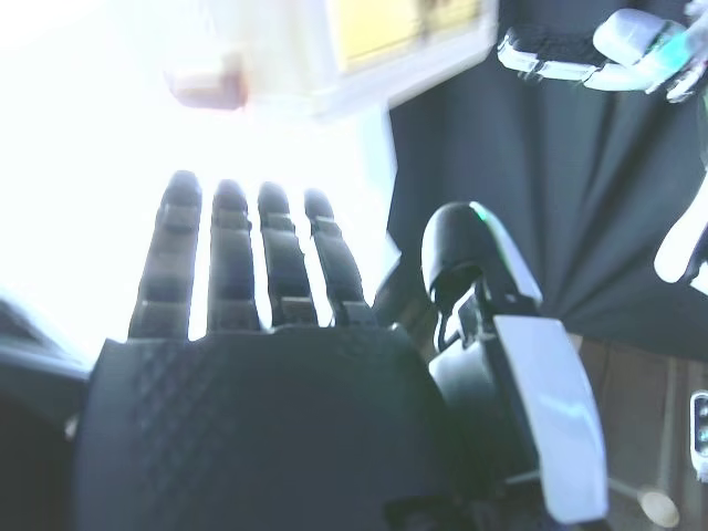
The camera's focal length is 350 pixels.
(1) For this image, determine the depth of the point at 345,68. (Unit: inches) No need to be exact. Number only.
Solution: 7
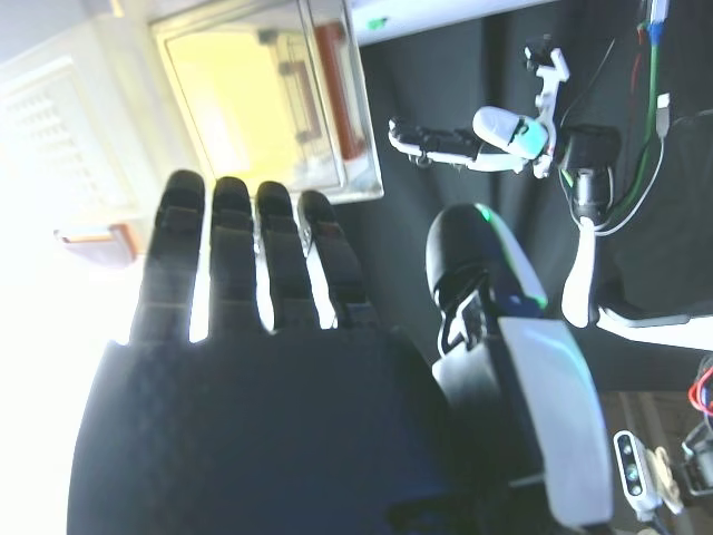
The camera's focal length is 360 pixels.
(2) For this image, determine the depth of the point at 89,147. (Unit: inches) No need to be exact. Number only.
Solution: 7
